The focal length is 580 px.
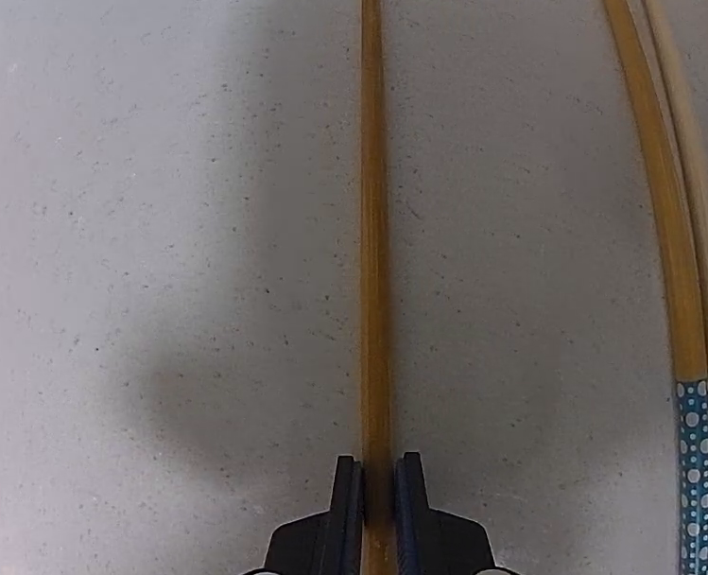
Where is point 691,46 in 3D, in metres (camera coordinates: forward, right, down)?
(0.136, 0.095, -0.071)

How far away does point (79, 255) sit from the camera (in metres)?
0.14

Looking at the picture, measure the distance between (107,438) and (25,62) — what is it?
11.0 centimetres

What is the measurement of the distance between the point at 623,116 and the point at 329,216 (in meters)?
0.08

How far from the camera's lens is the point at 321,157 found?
135 mm

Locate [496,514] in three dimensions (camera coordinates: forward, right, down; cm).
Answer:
(12.5, 3.3, 5.3)

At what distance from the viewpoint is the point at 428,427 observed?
5.04 inches

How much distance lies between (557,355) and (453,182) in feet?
0.15

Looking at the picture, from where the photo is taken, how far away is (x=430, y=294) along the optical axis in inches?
5.16

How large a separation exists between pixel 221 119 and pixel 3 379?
0.09 metres

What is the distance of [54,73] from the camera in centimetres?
14.1

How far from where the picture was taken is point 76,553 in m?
0.13

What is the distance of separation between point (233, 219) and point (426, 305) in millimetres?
49

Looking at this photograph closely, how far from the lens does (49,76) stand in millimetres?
141

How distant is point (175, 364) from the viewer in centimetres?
13.2

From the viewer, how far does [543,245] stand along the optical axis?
13.1cm

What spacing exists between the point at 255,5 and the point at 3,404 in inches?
4.90

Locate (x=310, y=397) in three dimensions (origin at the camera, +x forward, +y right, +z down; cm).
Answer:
(13.0, -1.0, 2.5)
